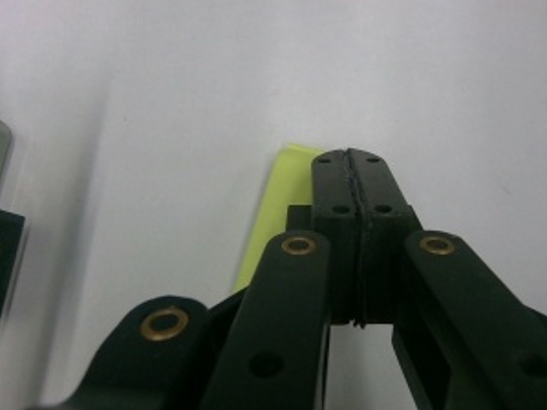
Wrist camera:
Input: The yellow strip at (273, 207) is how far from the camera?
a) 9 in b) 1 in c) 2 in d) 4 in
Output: d
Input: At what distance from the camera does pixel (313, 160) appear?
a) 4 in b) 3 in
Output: a
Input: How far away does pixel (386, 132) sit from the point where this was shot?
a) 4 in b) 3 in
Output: a
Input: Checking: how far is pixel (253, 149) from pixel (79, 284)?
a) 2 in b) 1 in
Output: a
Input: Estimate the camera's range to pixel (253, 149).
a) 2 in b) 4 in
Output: b
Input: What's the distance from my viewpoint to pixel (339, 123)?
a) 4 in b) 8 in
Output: a
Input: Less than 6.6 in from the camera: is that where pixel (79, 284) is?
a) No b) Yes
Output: b
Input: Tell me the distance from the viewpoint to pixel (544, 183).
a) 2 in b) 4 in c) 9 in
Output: b
